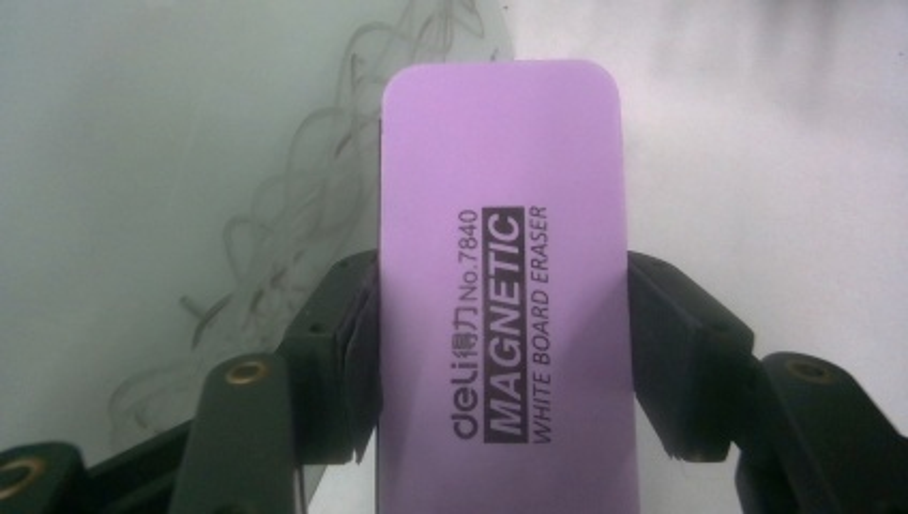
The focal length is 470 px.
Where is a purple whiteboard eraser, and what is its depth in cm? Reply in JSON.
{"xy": [506, 425], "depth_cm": 7.8}
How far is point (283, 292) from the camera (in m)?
0.127
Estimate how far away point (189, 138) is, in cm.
9.8
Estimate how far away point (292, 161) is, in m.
0.122
